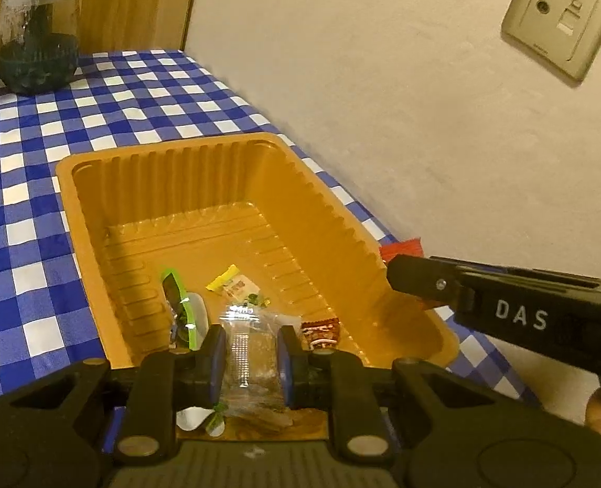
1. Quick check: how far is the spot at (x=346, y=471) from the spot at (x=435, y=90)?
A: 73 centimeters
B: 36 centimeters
B
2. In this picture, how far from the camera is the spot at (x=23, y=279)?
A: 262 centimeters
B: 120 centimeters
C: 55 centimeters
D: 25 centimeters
D
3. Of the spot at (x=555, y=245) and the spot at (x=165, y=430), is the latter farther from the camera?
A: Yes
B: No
B
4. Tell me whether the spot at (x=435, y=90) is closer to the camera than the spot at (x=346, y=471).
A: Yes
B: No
B
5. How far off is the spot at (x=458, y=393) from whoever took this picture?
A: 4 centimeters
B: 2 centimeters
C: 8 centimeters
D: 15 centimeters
C
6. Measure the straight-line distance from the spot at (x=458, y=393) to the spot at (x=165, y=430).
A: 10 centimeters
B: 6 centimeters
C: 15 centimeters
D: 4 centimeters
B
